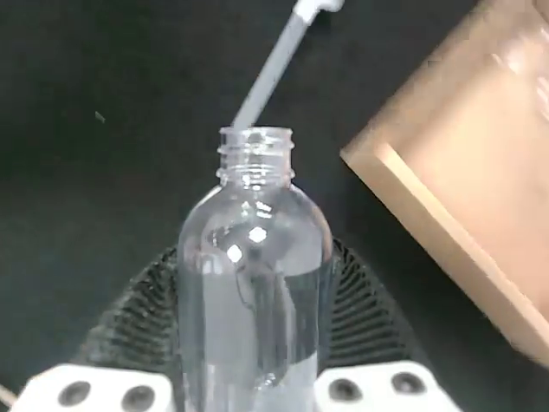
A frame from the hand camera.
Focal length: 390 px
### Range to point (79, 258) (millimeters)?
206 millimeters

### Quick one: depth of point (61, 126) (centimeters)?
20.0 centimeters

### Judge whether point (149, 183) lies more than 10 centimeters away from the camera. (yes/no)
yes

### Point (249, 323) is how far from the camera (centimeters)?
10.0 centimeters

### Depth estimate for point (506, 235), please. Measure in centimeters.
24.3 centimeters

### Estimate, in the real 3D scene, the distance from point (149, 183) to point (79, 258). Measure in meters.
0.053 meters

